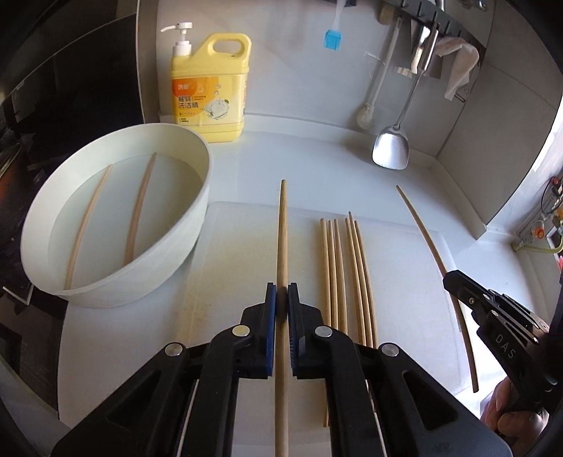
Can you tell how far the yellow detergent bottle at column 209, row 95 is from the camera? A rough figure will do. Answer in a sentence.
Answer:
I'd say 30 cm.
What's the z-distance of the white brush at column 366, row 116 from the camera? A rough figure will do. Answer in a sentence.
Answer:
The white brush at column 366, row 116 sits about 40 cm away.
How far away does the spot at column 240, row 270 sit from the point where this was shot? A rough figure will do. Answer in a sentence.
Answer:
The depth is 22 cm.
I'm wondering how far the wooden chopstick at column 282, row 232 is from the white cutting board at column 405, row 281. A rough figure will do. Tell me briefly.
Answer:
Approximately 19 cm.
